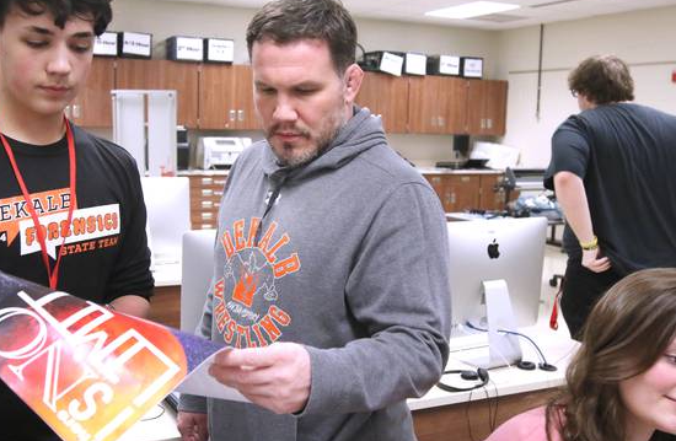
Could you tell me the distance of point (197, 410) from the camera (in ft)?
4.52

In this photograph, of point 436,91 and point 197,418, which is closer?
point 197,418

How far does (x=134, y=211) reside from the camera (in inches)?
46.4

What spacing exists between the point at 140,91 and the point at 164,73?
770mm

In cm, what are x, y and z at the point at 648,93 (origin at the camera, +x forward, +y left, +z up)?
(808, -354, 145)

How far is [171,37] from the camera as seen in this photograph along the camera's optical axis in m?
7.88

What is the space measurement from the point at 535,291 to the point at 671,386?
46.1 inches

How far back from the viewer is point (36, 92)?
0.98 metres

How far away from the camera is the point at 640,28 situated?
8.12 meters

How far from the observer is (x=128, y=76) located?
7.51 metres

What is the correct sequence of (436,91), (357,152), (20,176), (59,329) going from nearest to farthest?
(59,329)
(20,176)
(357,152)
(436,91)

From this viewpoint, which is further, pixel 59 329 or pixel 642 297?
pixel 642 297

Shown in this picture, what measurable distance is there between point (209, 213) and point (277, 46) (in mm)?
6491

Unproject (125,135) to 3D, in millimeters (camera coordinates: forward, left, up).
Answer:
(7028, 2197, 878)

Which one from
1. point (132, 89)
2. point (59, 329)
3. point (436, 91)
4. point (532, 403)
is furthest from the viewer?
point (436, 91)

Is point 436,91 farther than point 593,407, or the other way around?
point 436,91

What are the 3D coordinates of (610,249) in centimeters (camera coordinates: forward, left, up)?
(268, -103, -11)

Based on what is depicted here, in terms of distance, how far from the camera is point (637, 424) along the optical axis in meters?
1.26

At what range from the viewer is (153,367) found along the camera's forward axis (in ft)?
2.36

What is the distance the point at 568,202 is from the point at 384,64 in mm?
6533

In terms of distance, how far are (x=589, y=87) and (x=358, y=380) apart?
7.31ft

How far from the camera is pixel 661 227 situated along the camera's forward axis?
2665 millimetres

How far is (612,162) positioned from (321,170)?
181cm
